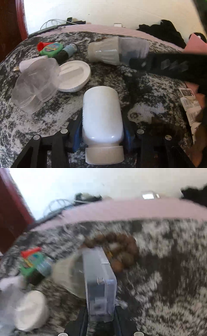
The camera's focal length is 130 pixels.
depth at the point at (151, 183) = 16.1 inches
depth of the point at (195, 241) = 7.6 inches
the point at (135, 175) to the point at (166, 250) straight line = 13.7 inches
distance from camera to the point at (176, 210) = 11.3 inches
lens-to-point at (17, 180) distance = 22.4 inches
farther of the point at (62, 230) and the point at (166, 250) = The point at (62, 230)
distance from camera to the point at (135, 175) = 16.1 inches
